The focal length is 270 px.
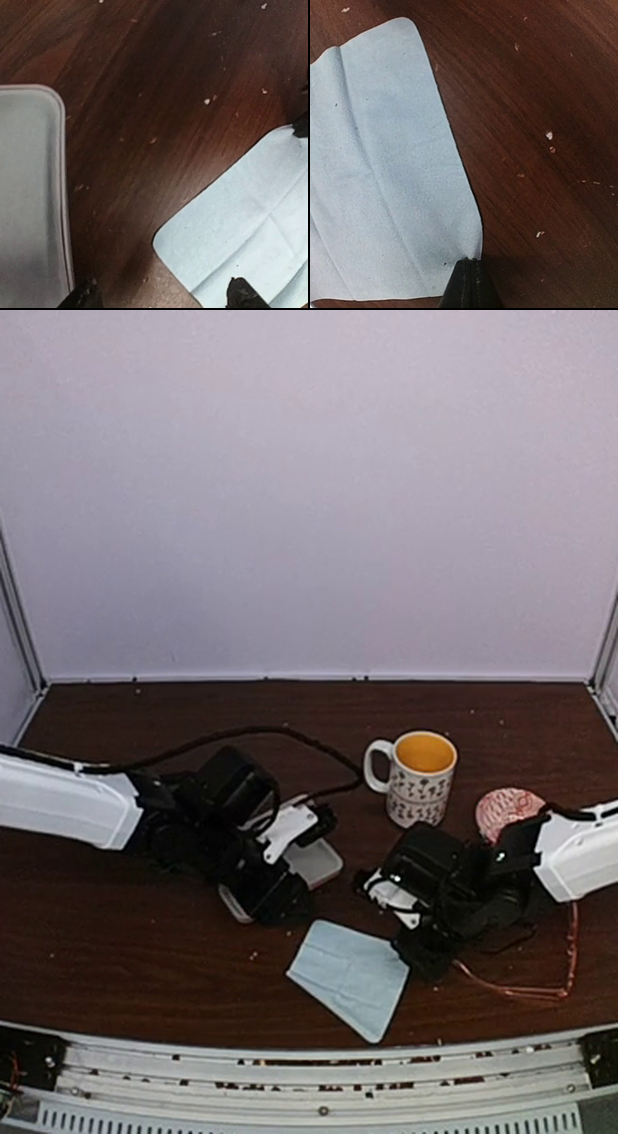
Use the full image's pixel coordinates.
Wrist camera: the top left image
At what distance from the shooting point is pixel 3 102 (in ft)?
0.387

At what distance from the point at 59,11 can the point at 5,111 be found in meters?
0.069

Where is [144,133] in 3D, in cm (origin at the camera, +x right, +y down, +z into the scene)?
(-0.5, -1.1, 14.4)

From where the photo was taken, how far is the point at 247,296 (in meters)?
0.076

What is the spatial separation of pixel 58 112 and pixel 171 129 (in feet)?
0.199

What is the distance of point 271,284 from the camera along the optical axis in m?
0.150

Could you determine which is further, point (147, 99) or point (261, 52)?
point (261, 52)

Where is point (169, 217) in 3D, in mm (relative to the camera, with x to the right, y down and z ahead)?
(8, 33, 141)

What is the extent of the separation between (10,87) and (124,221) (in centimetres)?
8.7

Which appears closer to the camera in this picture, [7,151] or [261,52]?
[7,151]

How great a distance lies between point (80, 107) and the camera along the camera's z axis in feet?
0.452

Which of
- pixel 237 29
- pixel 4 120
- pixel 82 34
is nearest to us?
pixel 4 120

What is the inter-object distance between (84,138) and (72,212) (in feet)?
0.122

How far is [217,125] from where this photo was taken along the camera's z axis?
15.5 cm

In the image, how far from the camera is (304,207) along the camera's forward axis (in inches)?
6.45

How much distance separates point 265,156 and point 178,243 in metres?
0.075

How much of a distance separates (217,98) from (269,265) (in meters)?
0.109

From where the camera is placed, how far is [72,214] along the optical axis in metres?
0.130

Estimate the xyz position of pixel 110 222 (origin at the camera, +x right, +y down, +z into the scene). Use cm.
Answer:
(-2.2, 3.4, 13.4)

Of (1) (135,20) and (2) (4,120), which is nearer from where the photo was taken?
(2) (4,120)

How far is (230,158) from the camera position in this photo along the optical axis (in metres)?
0.155

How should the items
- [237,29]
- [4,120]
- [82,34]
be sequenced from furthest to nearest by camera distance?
1. [237,29]
2. [82,34]
3. [4,120]

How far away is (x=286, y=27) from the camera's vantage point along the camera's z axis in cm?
18.4
